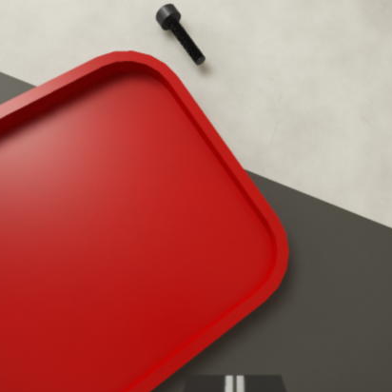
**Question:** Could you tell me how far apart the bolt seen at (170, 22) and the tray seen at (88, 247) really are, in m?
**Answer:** 0.148 m

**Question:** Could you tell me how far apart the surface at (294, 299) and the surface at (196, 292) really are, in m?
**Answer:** 0.060 m

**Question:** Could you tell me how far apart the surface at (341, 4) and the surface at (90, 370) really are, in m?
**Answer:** 0.292 m

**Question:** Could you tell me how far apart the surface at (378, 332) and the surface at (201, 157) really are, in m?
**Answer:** 0.154 m

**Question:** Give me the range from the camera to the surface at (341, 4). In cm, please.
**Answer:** It's 26.6 cm away.

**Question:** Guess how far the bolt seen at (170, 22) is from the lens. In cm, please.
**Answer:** Close to 24.0 cm.

